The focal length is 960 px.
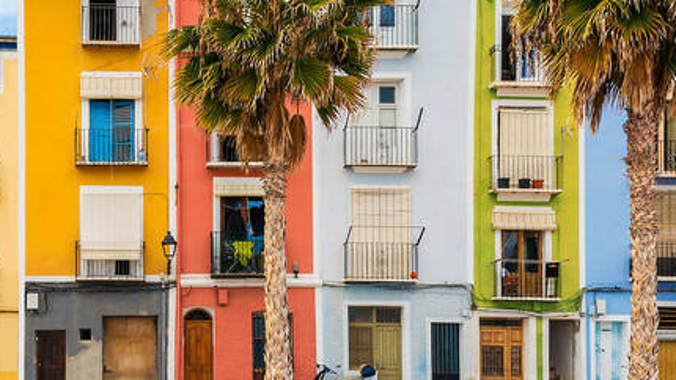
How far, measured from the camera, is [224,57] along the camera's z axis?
1750cm

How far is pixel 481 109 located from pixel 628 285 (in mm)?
6078

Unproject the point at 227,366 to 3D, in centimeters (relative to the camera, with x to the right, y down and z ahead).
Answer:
(-292, 464, 2538)

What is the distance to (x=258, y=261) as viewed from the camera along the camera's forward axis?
25.4 metres

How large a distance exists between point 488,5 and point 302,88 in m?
10.6

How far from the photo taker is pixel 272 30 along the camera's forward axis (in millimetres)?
17323

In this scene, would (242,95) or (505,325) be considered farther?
(505,325)

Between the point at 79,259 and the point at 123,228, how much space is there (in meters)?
1.41

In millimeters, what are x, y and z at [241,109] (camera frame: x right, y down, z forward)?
(-1812, -1516, 17899)

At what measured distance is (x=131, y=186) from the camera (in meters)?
25.4

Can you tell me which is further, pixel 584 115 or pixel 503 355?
pixel 503 355

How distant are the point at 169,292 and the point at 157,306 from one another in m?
0.47

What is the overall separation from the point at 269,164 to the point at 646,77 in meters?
7.02

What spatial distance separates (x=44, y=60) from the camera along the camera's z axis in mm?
25134

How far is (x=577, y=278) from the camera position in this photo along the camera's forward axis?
26.6 m

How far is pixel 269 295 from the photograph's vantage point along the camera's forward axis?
701 inches

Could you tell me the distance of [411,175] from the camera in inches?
1024

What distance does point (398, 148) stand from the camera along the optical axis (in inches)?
1024

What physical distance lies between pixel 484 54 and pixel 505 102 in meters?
1.43

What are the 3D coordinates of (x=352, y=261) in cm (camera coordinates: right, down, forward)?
(38, 188, 2571)

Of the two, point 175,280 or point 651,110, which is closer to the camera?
point 651,110
